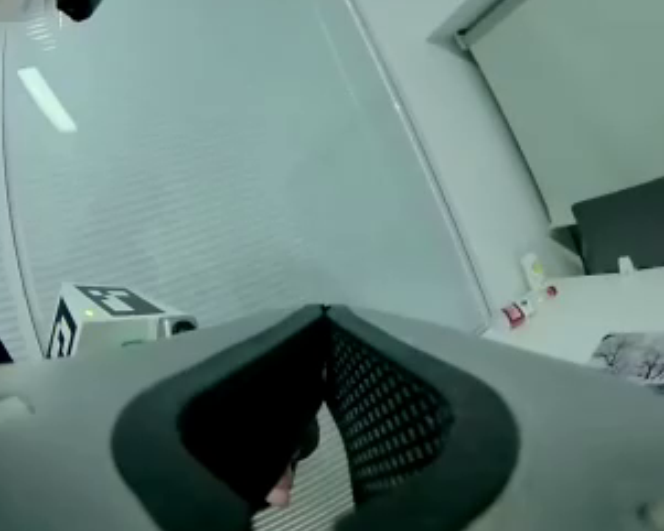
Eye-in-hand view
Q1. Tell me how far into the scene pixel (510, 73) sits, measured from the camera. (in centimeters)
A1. About 96.8 centimeters.

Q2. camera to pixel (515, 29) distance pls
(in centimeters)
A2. About 85.5 centimeters.

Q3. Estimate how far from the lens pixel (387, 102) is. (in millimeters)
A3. About 993 millimeters.

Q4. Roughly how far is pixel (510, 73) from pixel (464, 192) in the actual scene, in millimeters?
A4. About 479 millimeters.

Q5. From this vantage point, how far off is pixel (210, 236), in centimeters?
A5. About 78.5 centimeters.

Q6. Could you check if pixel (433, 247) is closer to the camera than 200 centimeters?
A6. Yes.

